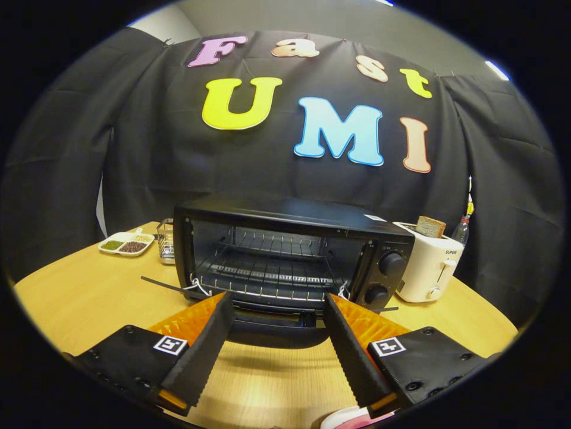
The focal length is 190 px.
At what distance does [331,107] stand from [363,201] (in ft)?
1.50

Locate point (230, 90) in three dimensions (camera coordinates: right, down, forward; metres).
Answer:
(-0.225, -0.592, 0.631)

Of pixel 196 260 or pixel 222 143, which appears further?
pixel 222 143

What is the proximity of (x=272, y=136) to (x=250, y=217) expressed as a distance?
56.2 cm

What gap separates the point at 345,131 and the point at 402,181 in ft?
1.09

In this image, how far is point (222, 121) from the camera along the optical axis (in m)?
0.65

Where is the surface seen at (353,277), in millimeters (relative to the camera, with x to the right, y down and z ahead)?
(95, 100, 249)

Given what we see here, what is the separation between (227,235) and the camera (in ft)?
1.41

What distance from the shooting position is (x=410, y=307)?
0.29m

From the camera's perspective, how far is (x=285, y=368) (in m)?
0.17

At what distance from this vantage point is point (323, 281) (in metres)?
0.34

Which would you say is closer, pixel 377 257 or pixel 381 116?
pixel 377 257

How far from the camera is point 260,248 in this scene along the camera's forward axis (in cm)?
43.5

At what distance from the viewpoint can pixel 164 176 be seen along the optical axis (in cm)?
66.4

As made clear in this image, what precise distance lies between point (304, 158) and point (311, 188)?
129 millimetres

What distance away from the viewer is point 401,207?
731 mm

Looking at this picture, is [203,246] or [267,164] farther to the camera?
[267,164]

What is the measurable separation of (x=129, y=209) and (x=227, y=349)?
0.80 metres

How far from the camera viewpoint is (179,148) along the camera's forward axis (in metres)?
0.65

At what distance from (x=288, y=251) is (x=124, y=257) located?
0.42 metres

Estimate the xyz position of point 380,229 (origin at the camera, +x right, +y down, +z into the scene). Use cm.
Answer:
(12.4, 2.1, 23.3)
